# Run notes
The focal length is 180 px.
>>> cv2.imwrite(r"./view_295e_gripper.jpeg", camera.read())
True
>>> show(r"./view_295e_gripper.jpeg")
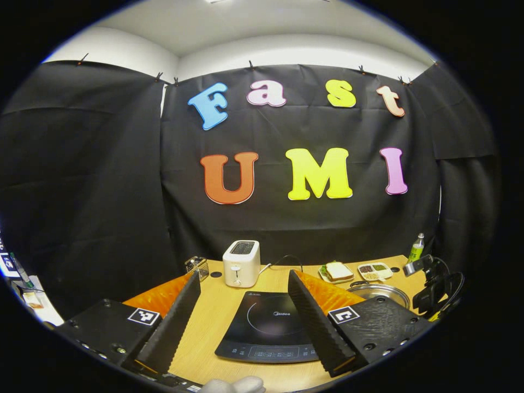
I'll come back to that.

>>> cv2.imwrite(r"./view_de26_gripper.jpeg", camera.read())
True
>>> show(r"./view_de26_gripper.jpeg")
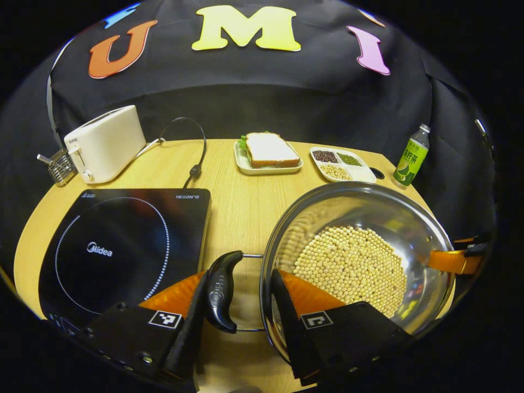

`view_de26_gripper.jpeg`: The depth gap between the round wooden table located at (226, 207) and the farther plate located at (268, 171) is 72 millimeters.
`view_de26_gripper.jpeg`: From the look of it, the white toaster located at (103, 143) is 235 millimeters from the camera.
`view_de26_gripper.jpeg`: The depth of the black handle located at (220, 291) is 104 millimeters.
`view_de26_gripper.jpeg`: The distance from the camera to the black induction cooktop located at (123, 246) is 144 millimeters.
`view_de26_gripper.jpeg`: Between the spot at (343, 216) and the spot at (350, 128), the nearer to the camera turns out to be the spot at (343, 216).
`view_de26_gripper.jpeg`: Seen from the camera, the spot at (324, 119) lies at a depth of 538 millimeters.
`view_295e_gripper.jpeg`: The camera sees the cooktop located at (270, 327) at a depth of 326 millimeters.
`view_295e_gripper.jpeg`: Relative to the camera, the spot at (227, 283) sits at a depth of 584 millimeters.
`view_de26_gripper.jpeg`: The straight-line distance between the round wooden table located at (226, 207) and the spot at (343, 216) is 181 millimeters.
